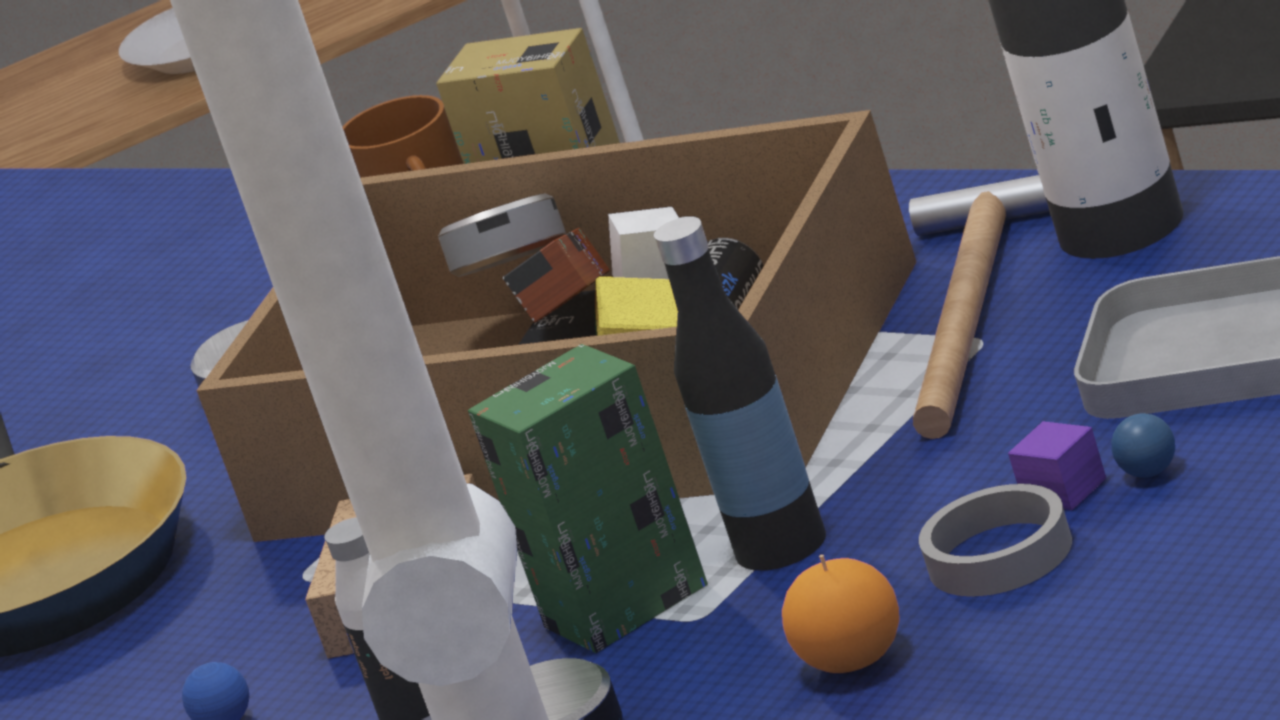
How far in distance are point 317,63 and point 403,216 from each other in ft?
2.832

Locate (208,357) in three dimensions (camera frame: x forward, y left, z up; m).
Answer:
(3.712, 0.310, 0.002)

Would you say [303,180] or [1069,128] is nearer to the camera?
[303,180]

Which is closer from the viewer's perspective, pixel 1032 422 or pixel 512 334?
pixel 1032 422

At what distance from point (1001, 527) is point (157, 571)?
62.1cm

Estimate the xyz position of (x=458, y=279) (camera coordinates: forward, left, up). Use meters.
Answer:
(3.701, 0.130, 0.058)

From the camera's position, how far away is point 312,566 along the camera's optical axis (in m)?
3.448

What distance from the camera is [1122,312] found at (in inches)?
134.28

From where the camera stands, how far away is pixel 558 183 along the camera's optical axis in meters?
3.633

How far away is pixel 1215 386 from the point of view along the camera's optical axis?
327.0cm

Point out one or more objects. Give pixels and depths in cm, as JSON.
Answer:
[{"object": "hammer", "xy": [965, 282], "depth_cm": 347.8}, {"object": "can", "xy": [501, 234], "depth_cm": 356.0}]

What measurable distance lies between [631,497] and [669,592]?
0.073 m

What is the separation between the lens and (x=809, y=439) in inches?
132.86

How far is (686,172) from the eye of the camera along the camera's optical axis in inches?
141.53

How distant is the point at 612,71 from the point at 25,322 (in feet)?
3.040

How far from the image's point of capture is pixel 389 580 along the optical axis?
2917 millimetres

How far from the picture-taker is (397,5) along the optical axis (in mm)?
4671
